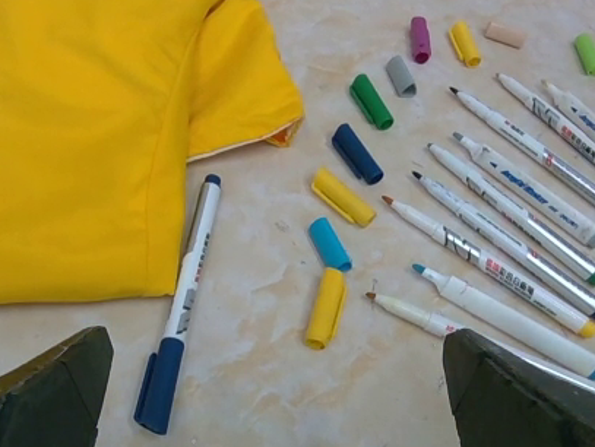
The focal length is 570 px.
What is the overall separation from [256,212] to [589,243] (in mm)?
203

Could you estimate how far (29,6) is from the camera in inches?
11.25

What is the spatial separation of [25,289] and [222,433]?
105mm

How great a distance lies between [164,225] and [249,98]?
0.099m

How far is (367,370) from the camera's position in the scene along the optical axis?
0.889 feet

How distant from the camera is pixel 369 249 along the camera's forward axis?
0.315 metres

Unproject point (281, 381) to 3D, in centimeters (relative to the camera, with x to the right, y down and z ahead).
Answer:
(-0.8, 7.3, 25.8)

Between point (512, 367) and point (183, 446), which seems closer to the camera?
point (512, 367)

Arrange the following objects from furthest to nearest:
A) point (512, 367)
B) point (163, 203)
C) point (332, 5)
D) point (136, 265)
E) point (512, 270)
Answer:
point (332, 5) > point (512, 270) > point (163, 203) > point (136, 265) > point (512, 367)

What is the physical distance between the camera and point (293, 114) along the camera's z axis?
1.079ft

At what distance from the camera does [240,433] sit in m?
0.239

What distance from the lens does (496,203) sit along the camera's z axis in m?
0.351

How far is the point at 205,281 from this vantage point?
0.921 feet

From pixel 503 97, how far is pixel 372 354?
243mm

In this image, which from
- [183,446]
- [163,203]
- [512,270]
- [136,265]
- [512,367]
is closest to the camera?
[512,367]

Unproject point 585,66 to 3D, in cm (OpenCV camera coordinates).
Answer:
(22.7, -12.4, 46.9)

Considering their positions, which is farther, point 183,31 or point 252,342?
point 183,31

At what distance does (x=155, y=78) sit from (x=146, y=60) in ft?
0.039

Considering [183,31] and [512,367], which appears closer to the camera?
[512,367]

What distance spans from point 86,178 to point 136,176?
0.025 metres

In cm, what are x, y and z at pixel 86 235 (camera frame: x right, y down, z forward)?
(-9.5, 0.6, 25.4)

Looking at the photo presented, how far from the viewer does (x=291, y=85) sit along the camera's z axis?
0.340 meters

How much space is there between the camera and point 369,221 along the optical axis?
1.044 ft
